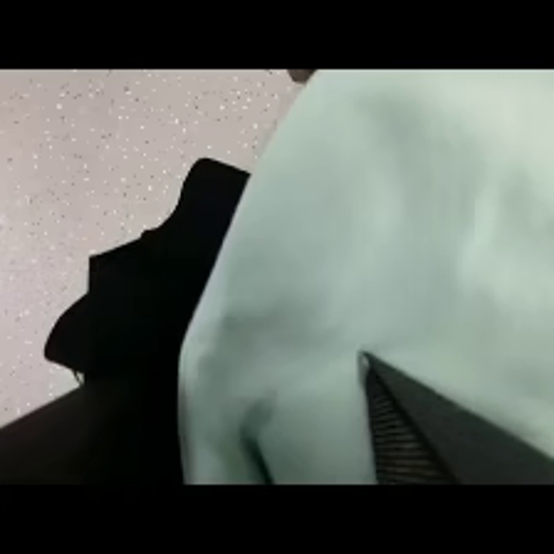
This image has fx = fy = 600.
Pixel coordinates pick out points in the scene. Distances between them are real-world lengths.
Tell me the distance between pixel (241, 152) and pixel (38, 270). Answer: around 9.4 centimetres
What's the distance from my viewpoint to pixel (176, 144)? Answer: around 24.3 centimetres
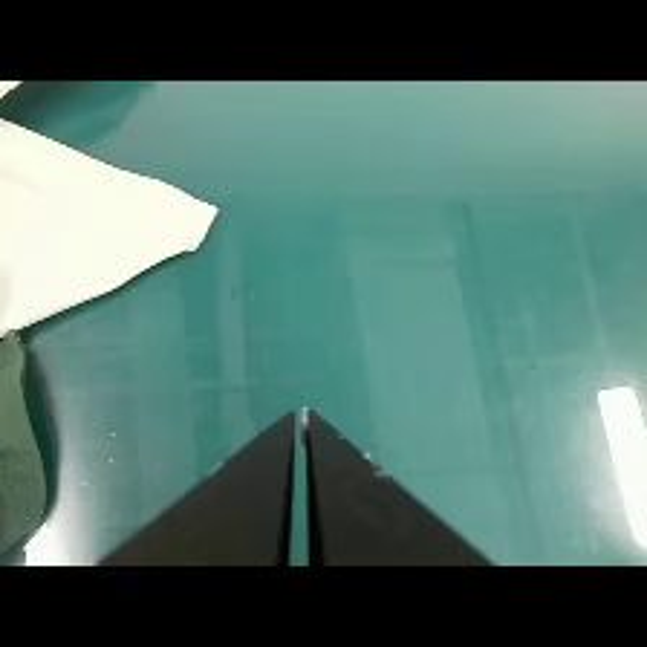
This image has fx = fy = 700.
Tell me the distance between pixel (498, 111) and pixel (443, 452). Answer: around 25.1 centimetres
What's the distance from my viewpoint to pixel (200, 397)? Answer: around 36.4 centimetres
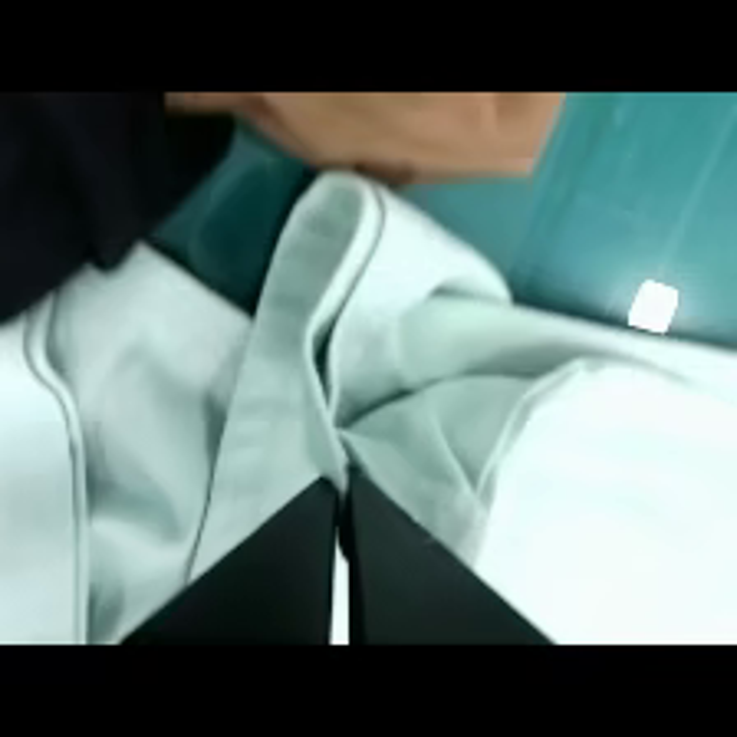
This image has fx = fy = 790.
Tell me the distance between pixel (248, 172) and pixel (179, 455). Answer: around 7.5 centimetres
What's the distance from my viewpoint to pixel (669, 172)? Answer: around 24.6 centimetres
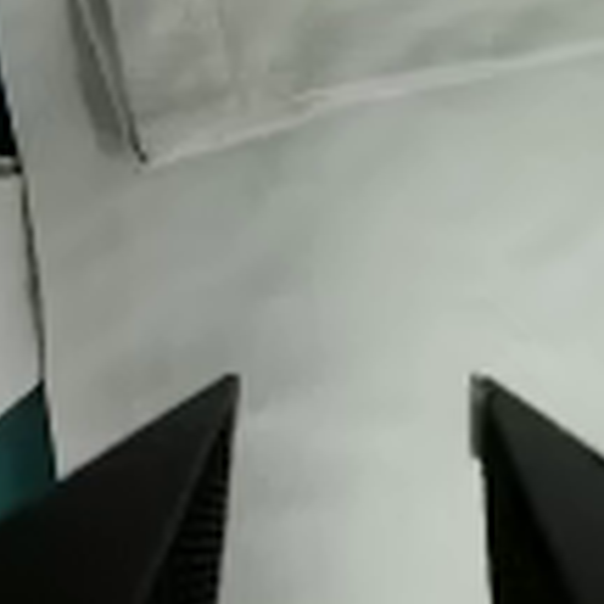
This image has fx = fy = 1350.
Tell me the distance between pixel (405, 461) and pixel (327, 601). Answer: around 3.6 centimetres
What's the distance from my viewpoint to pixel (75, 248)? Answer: around 24.7 centimetres
